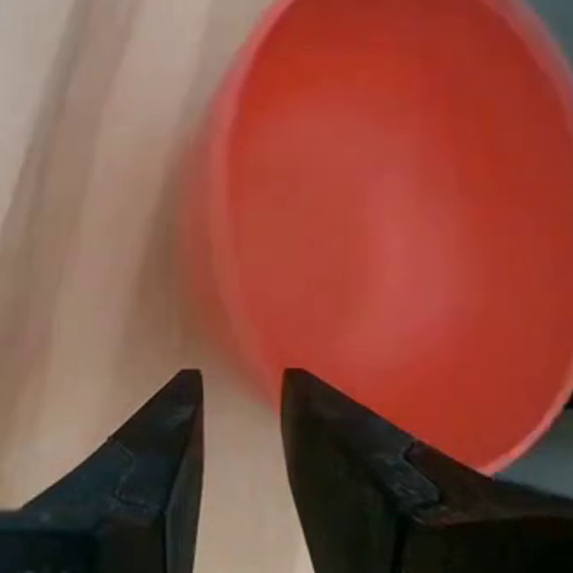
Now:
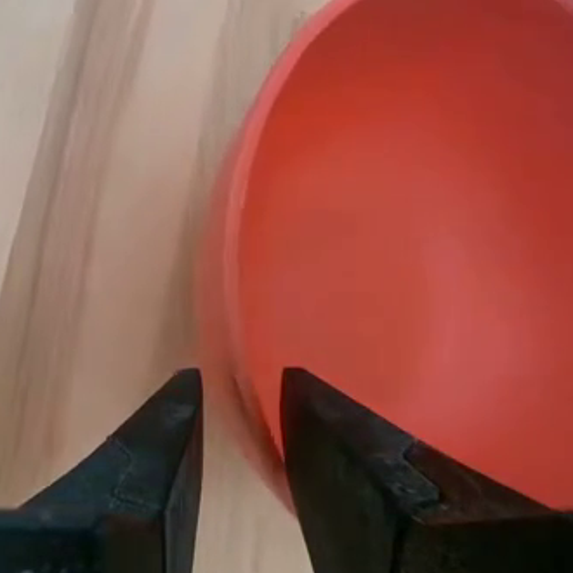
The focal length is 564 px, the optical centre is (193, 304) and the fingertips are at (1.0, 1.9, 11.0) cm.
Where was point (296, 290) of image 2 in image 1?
[258, 239]
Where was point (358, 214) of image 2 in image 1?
[316, 175]
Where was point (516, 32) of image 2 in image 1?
[453, 22]
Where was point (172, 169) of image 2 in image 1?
[158, 121]
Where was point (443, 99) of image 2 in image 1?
[392, 77]
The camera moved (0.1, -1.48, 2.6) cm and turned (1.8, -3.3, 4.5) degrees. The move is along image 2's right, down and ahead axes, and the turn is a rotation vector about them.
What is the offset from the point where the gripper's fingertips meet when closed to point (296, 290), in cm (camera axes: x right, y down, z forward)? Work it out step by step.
In image 1: (258, 239)
Lens distortion: small
Corrected for the turn = (258, 239) rotated by (-1.8, 3.3, -4.5) degrees = (286, 250)
Shift in y = 250 - 290 = -40 px
Pixels from centre = 250 - 304 = -54 px
Depth = (focal length · move down - pixels from centre · move ahead) / shift = (564 · (-1.48) - (-54) · 2.6) / (-40) = (-834.72 - (-140.4)) / (-40) = -694.32 / (-40) = 17.4 cm
Right of the camera = (x - centre x) · depth / focal length = (296 - 193) · 17.4 / 564 = 3.2 cm
Down from the camera = (y - centre y) · depth / focal length = (290 - 304) · 17.4 / 564 = -0.4 cm
Offset = (right, down, depth) - fingertips = (3.2, -0.4, 17.4) - (1.0, 1.9, 11.0) = (2.2, -2.3, 6.4) cm
Is that point where the fingertips would close? no
